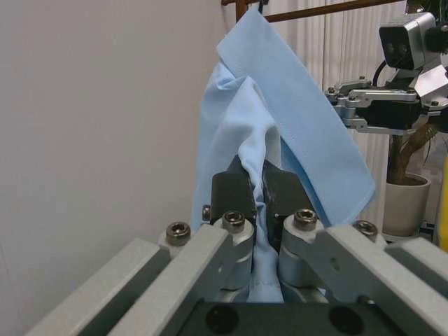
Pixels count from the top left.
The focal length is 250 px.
Prompt: Compute the depth of the point at [245, 148] in camera coordinates.
Response: 16.6 centimetres

